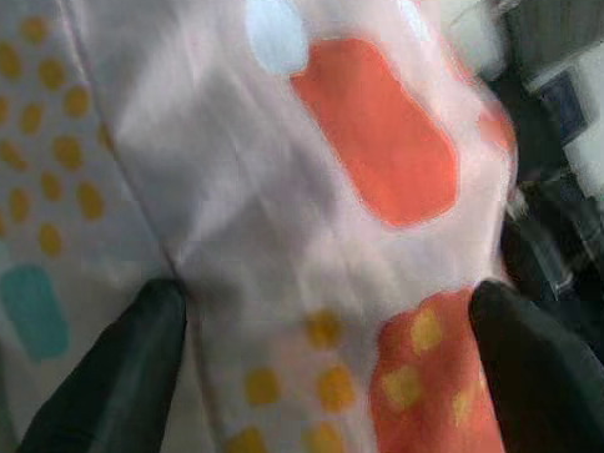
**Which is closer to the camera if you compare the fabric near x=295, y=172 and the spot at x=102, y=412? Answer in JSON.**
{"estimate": "spot at x=102, y=412"}

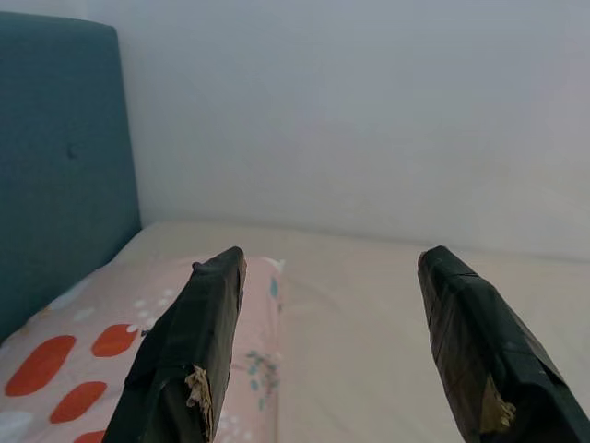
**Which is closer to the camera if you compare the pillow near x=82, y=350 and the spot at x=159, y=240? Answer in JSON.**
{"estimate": "pillow near x=82, y=350"}

